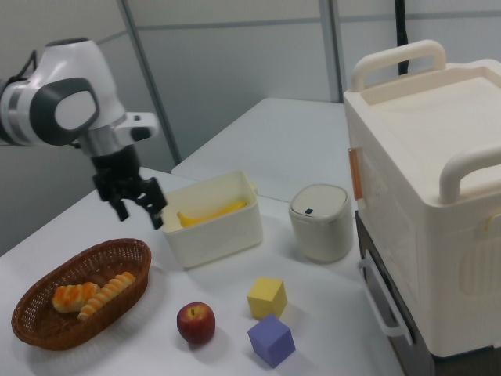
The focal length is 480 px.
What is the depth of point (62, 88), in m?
0.669
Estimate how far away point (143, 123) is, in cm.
78.5
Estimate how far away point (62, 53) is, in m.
0.691
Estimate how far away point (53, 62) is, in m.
0.687
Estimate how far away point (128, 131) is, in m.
0.778
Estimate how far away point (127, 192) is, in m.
0.835
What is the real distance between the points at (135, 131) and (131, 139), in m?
0.014
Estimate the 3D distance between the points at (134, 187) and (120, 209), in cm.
10.5
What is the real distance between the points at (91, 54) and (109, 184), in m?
0.244
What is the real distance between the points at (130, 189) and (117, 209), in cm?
8.8
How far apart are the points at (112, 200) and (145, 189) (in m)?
0.115
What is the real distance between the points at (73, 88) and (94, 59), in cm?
6.9
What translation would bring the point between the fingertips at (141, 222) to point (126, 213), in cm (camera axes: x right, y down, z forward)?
-3.4, -1.5, 2.3
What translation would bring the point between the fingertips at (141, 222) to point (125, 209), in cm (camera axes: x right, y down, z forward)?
-3.5, -2.3, 2.0
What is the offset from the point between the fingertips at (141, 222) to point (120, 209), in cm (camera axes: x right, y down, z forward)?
-4.2, -2.3, 1.0
